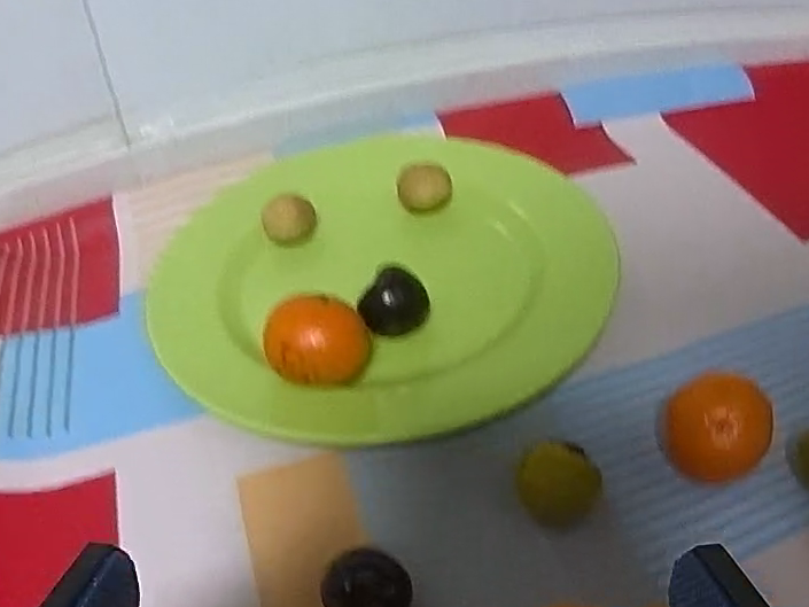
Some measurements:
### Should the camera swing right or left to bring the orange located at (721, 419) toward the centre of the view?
right

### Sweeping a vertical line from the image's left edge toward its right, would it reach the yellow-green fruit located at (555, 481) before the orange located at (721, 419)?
yes

